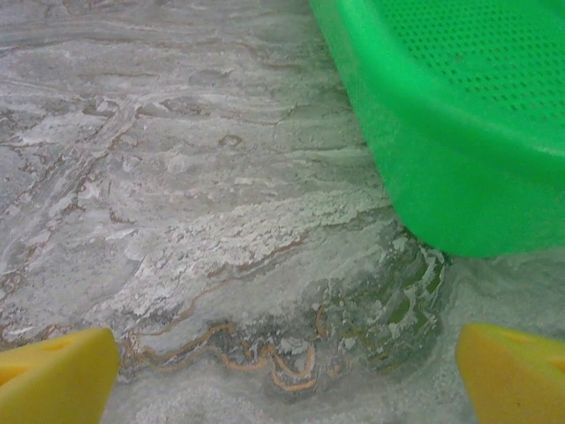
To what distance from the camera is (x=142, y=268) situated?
0.545 ft

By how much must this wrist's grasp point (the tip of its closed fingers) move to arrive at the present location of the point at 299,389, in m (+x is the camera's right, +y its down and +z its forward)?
(0.005, 0.033, 0.039)

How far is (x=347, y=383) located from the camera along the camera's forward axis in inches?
5.24

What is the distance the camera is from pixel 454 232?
13.6 cm

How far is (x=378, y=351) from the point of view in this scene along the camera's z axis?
14.0 centimetres

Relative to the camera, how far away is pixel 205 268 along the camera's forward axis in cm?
16.5

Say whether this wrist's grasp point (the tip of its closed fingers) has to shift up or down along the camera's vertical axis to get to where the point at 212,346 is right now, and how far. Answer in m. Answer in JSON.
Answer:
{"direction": "down", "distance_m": 0.021}

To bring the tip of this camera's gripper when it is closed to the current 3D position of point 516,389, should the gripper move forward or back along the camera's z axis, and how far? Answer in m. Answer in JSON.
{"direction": "back", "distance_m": 0.021}

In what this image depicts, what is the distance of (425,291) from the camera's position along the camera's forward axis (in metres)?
0.154

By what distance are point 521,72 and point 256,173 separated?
21.3cm

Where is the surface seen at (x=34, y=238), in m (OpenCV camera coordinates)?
(-0.130, 0.014, 0.179)

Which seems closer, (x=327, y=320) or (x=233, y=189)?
(x=327, y=320)

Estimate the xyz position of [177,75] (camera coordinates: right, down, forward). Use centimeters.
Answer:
(-8.2, -10.7, 26.7)

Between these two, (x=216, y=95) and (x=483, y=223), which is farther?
(x=216, y=95)

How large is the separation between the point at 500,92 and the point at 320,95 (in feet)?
0.414

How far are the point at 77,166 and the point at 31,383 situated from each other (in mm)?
177

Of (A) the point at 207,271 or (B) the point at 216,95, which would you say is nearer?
(A) the point at 207,271

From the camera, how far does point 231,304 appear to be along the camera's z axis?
15.4 cm

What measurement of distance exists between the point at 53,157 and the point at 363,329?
210 millimetres

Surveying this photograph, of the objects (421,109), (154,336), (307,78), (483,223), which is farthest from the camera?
(307,78)

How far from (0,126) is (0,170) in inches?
1.85

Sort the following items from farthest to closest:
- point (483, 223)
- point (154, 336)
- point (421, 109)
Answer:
point (154, 336) > point (483, 223) > point (421, 109)

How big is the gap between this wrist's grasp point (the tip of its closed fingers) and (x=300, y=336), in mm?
54

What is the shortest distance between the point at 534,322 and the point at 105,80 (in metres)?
0.311

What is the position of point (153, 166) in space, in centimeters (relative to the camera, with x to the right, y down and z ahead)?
(-7.9, -2.8, 20.8)

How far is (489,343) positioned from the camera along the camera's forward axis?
0.081 metres

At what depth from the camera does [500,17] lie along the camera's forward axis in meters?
0.297
